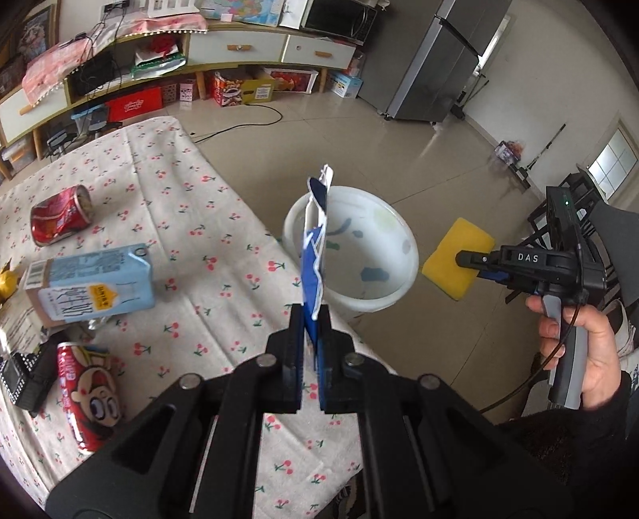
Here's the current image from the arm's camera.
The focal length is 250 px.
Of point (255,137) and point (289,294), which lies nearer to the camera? Point (289,294)
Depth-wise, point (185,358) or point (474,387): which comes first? Point (185,358)
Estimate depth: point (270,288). 23.7cm
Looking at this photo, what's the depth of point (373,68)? 122.3cm
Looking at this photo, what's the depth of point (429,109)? 144.5cm
